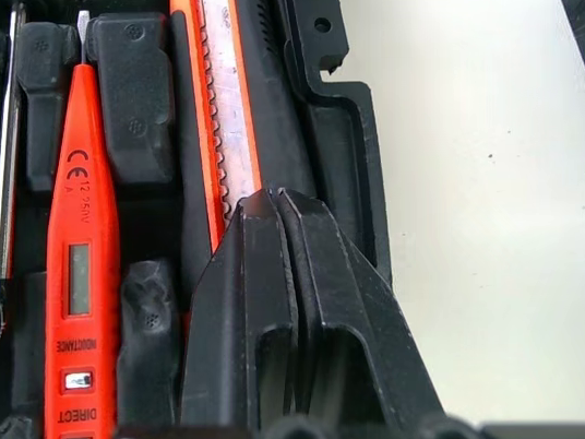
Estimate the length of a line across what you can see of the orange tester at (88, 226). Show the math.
Actual span ≈ 1.6 cm
Edge pixels: (49, 226), (118, 227)
Span in the image = √((118 − 49)² + (227 − 226)²) = 69 px
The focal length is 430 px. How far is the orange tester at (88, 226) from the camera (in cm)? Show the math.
Depth = focal length × actual span / span in the image = 430 × 1.6 / 69 = 10.0 cm
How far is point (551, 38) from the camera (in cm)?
15.4
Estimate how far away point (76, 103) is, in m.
0.114
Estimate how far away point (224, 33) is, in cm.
12.1
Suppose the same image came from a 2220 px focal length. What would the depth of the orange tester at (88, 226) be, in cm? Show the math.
Depth = focal length × actual span / span in the image = 2220 × 1.6 / 69 = 51.5 cm
